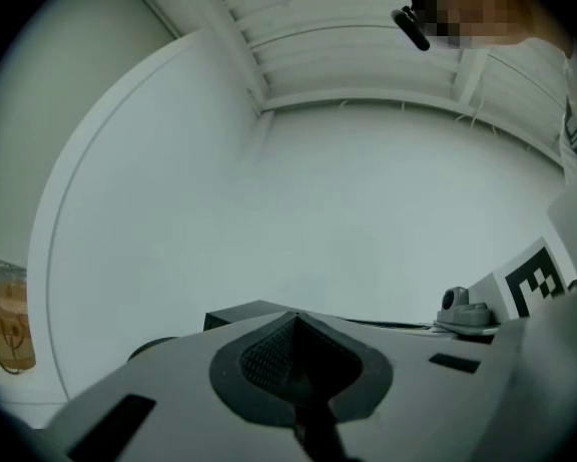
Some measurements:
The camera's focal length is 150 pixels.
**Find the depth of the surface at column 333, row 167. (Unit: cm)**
About 101.3 centimetres.

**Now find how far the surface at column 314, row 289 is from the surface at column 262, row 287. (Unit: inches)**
Around 12.2 inches.

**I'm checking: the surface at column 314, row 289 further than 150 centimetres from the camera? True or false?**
false

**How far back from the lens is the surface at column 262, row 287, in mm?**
About 879 millimetres from the camera.

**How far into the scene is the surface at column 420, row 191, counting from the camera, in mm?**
Close to 796 millimetres.

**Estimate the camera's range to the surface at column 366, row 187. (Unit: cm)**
Depth: 90.9 centimetres.

